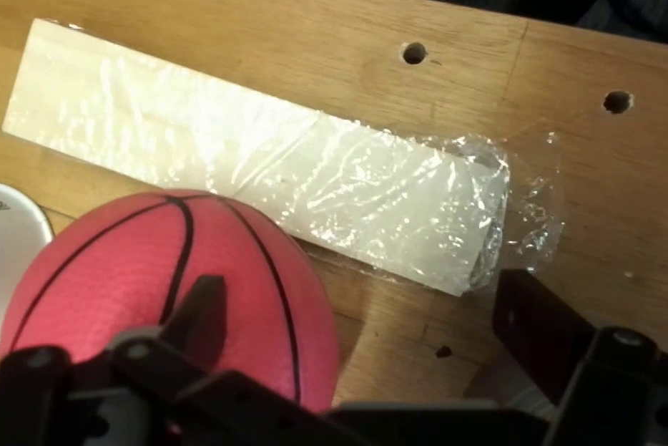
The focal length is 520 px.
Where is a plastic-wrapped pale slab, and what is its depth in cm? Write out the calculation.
Pixel: (257, 154)
Edges: (14, 85), (501, 235)
Apparent size = √((501 - 14)² + (235 - 85)²) = 510 px
True size ≈ 21.6 cm
Depth = focal length × true size / apparent size = 520 × 21.6 / 510 = 22.0 cm
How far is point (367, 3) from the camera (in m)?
0.233
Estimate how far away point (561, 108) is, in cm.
21.1
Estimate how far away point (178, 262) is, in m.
0.156
